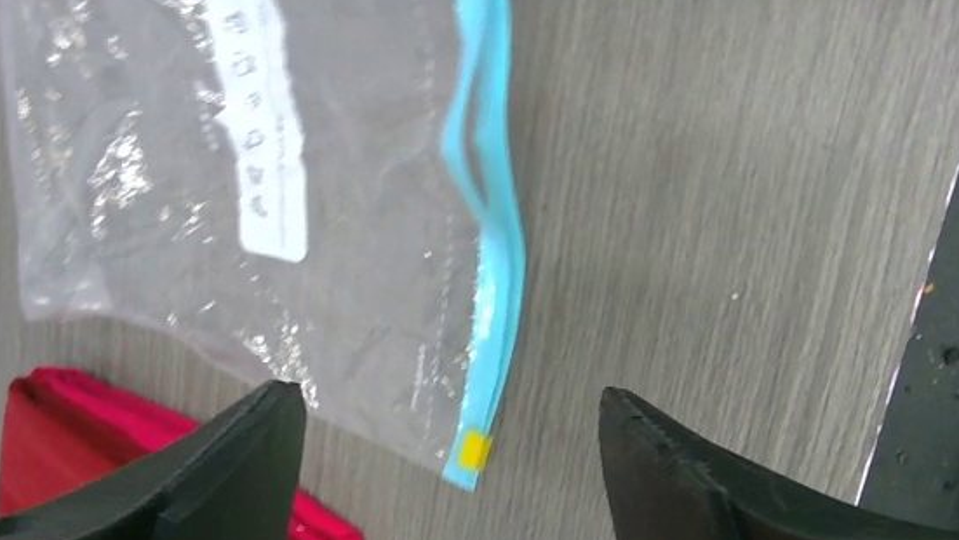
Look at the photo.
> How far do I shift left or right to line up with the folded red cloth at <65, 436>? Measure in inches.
7.9 inches left.
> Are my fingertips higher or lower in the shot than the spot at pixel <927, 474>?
Higher.
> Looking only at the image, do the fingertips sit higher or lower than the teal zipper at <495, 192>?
Lower.
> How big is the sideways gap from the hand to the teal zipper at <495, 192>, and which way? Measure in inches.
0.7 inches right.
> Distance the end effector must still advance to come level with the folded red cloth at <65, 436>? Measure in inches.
3.8 inches.
